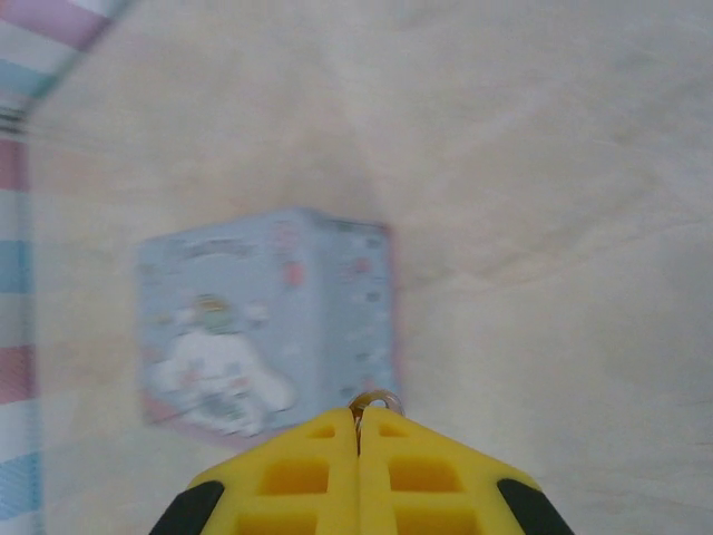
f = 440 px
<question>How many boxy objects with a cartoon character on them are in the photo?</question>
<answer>One</answer>
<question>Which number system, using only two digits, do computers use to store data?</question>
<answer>Binary</answer>
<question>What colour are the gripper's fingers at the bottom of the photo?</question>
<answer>Yellow</answer>
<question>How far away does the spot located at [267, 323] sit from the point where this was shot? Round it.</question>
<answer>about 0.22 m</answer>
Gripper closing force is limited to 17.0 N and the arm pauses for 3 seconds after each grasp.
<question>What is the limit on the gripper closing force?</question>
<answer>17.0 N</answer>
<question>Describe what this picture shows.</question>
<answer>A blurry view from above a gripper shows a boxy item decorated with a white cartoon character, lying on a pale surface with a striped edge at the left.</answer>
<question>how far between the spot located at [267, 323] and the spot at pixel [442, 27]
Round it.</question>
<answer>about 0.19 m</answer>
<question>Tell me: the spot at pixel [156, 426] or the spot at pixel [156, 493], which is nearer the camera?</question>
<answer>the spot at pixel [156, 426]</answer>
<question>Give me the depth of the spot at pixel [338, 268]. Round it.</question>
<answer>about 0.22 m</answer>
